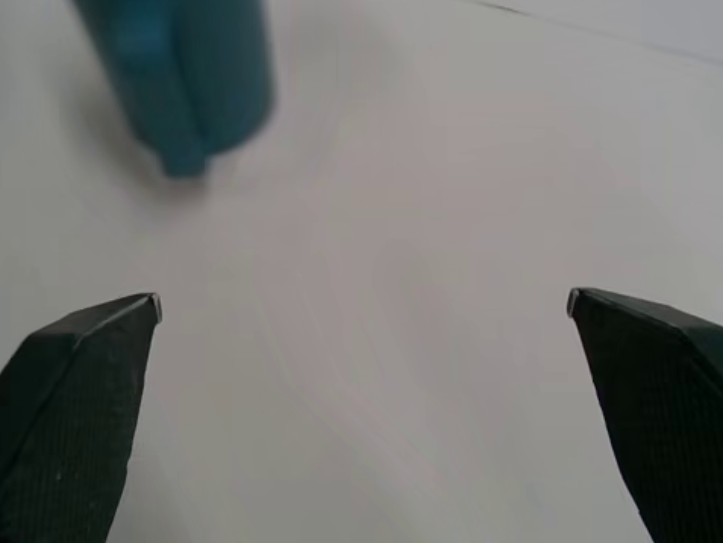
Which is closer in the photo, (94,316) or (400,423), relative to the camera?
(94,316)

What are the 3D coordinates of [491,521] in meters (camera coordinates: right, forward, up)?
(0.039, 0.179, -0.074)

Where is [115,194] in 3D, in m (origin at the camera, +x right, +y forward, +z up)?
(-0.107, 0.257, 0.034)

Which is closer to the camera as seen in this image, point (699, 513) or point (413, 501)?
point (699, 513)

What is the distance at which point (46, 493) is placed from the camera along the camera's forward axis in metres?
0.062

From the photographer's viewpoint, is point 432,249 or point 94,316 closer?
point 94,316

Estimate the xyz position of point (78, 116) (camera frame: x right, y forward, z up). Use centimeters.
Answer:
(-13.6, 28.1, 7.5)

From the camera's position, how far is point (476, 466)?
0.189 metres

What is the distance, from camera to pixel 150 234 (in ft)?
0.810

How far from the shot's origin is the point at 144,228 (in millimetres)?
249

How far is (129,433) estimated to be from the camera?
89mm

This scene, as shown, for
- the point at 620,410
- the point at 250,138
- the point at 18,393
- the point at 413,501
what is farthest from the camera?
the point at 250,138

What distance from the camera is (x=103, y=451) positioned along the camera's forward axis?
0.253 feet

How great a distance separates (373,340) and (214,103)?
111 millimetres

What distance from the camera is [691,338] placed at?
2.87 inches

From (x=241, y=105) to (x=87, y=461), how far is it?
0.635 ft

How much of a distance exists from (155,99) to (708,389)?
189 mm

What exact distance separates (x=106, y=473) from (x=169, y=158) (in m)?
0.171

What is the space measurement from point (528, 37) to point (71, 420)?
0.311 m

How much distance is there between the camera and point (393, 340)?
218 millimetres

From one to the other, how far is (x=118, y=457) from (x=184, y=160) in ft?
0.549

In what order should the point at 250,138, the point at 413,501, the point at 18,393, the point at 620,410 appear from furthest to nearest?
1. the point at 250,138
2. the point at 413,501
3. the point at 620,410
4. the point at 18,393

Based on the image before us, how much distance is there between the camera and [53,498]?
0.208 feet
